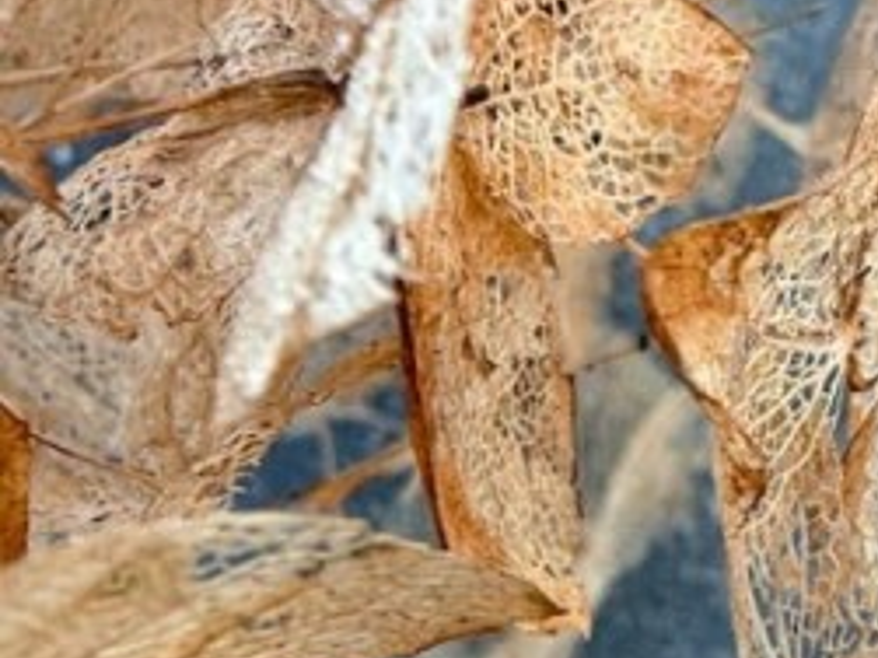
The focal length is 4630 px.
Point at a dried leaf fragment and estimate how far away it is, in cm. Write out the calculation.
Pixel: (494, 390)
Opposite edges: (452, 155), (561, 624)
Apparent size = √((561 − 452)² + (624 − 155)²) = 481 px
True size ≈ 1.9 cm
Depth = focal length × true size / apparent size = 4630 × 1.9 / 481 = 18.3 cm
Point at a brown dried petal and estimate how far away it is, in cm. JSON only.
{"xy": [592, 85], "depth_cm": 18.1}
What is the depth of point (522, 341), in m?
0.183
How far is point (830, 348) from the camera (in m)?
0.195
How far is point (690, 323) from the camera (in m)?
0.196
